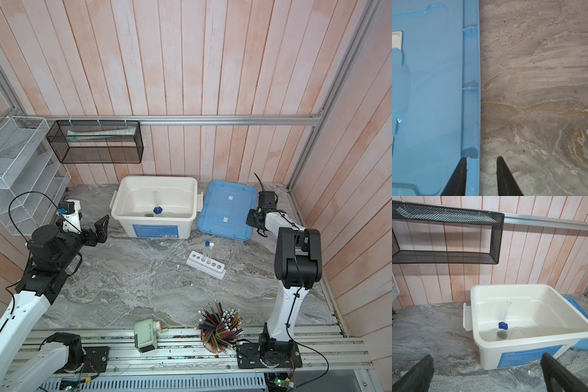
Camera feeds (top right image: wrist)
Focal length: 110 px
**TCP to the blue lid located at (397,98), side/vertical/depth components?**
111 millimeters to the left, 20 millimeters up, 76 millimeters forward

